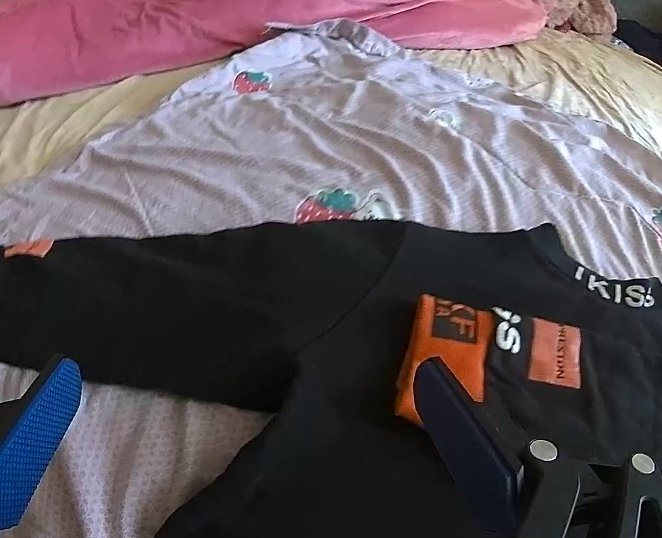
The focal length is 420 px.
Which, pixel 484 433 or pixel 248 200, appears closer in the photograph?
pixel 484 433

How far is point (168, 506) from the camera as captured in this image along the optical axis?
0.17 m

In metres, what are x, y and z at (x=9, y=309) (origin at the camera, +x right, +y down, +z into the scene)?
(-0.224, 0.033, 0.228)

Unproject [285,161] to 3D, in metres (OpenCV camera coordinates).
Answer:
(-0.040, -0.098, 0.372)

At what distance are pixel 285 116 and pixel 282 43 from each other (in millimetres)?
245

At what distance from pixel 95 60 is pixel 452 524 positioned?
78.1cm

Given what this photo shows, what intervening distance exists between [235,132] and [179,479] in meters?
0.35

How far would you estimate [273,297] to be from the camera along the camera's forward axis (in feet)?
0.84

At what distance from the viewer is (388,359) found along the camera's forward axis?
0.24m

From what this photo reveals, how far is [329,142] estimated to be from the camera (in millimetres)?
405

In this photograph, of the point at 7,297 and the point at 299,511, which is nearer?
the point at 299,511

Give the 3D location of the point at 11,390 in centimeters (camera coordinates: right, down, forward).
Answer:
(-19.4, 8.2, 19.4)

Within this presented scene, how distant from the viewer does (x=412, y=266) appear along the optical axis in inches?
11.18

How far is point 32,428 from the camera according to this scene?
7.2cm

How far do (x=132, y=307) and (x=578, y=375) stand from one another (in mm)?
299

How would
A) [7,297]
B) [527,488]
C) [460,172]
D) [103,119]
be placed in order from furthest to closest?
[103,119] → [460,172] → [7,297] → [527,488]

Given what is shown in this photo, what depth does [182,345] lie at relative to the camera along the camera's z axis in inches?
8.95

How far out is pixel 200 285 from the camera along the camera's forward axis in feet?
0.86

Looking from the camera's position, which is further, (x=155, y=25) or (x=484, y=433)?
(x=155, y=25)

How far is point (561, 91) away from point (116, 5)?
0.90 metres

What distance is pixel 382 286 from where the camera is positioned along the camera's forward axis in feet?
0.89

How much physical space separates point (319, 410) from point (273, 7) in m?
0.69

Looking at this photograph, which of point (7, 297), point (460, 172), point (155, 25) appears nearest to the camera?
point (7, 297)
